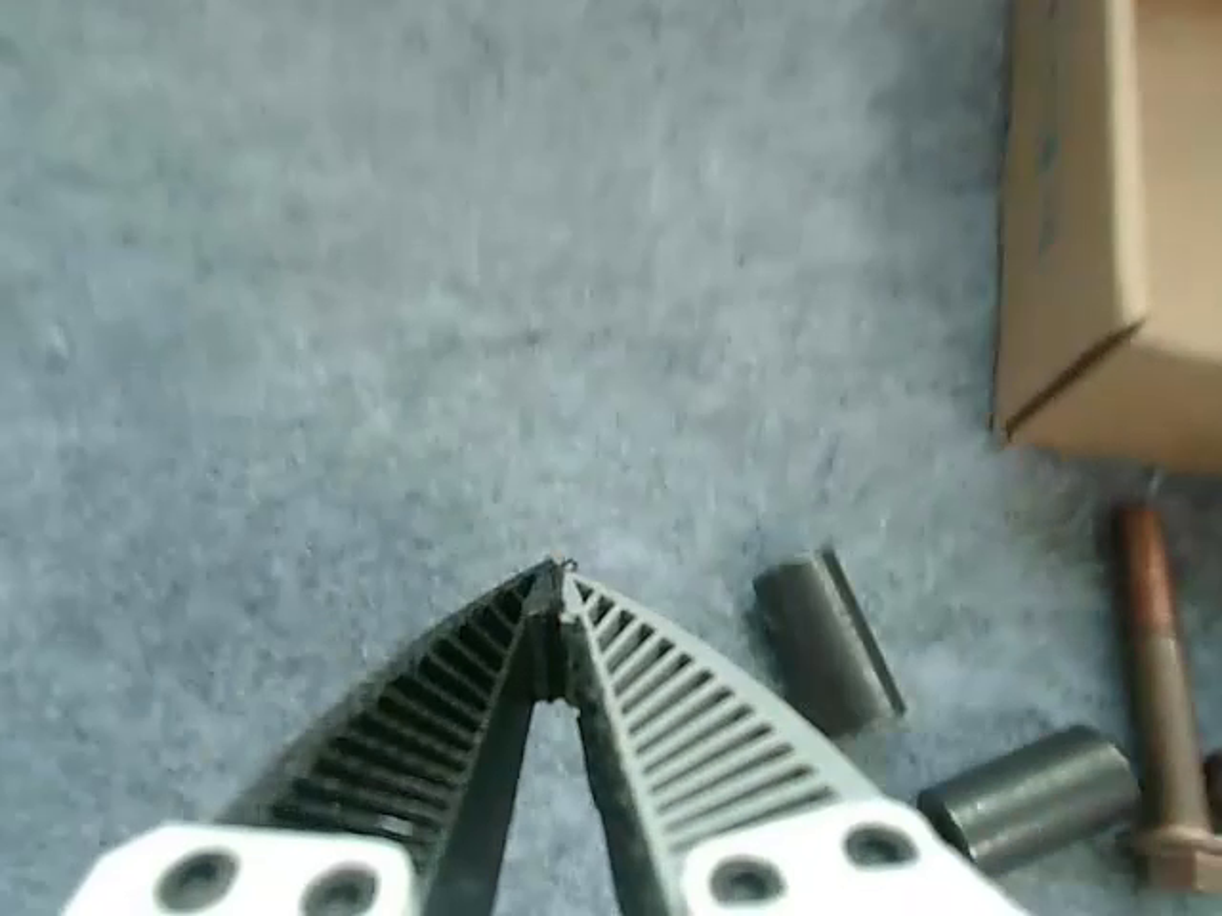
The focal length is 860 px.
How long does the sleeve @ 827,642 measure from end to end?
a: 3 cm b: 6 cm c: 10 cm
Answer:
a
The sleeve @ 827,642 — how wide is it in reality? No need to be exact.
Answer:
2 cm
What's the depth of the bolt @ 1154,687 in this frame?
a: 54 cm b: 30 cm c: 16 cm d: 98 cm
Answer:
c
